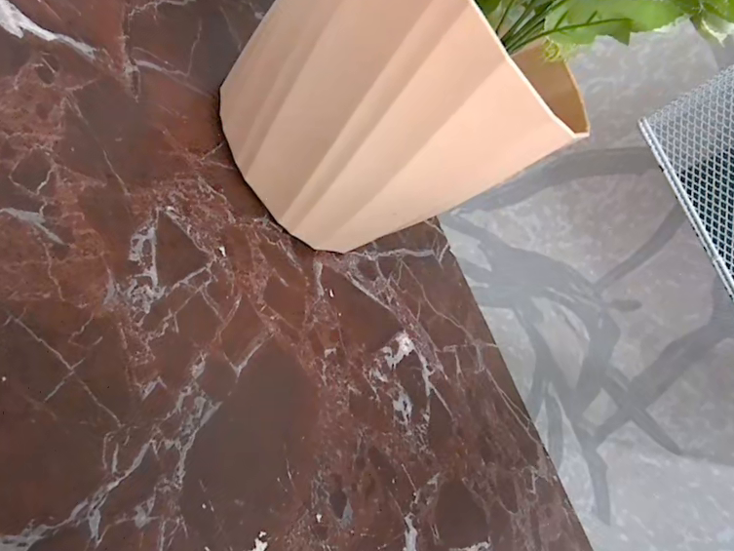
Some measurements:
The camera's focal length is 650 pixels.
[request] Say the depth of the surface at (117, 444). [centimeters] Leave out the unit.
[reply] 28.0
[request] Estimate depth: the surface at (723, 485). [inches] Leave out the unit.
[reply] 26.0
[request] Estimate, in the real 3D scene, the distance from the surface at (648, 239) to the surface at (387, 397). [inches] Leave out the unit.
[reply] 13.6
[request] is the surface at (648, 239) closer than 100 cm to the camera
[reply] yes
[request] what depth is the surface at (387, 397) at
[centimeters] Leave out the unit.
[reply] 47.5
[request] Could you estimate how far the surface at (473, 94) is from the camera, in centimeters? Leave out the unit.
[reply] 36.1
